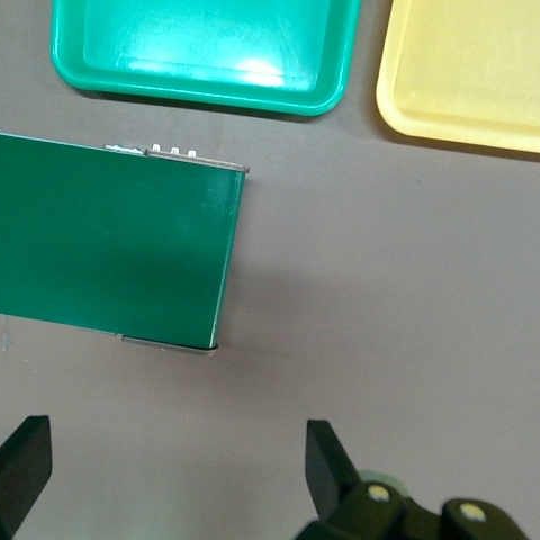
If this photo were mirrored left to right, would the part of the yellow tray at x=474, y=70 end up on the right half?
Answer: no
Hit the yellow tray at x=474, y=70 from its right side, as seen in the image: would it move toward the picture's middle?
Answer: yes
